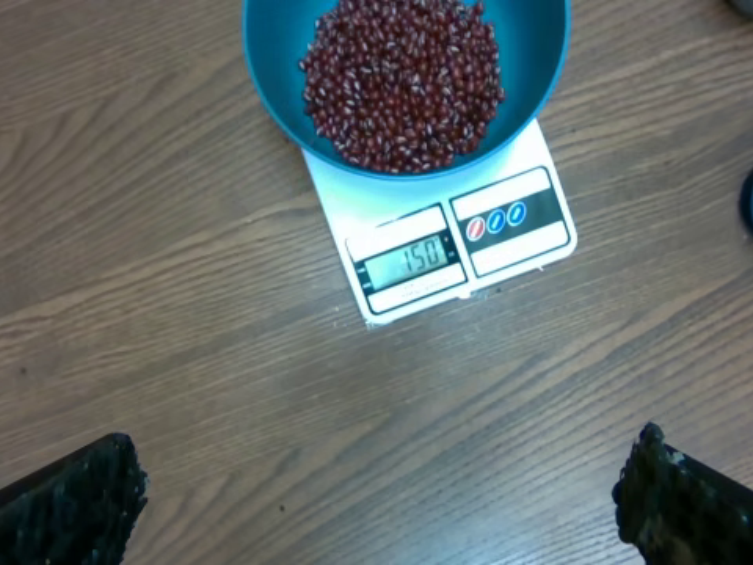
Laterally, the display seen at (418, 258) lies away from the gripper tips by 1.8 centimeters to the right.
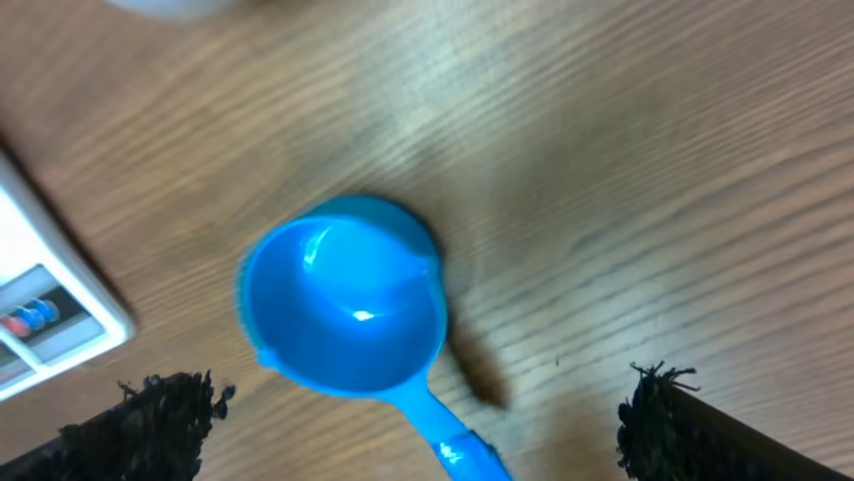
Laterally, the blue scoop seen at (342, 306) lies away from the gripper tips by 4.4 centimeters to the left.
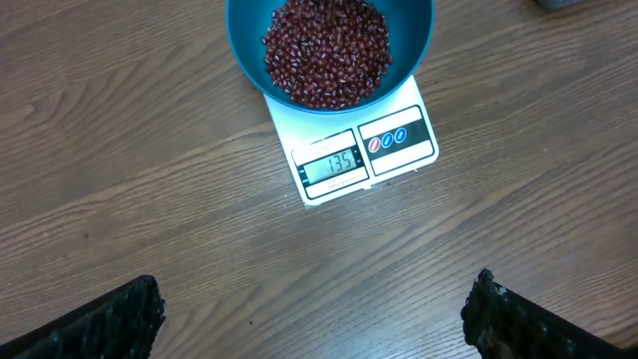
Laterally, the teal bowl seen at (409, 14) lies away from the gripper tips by 8.1 centimeters to the right.
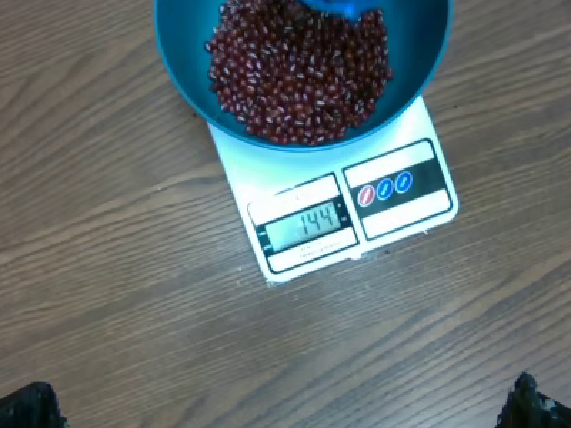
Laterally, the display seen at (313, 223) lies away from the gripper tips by 1.8 centimeters to the right.
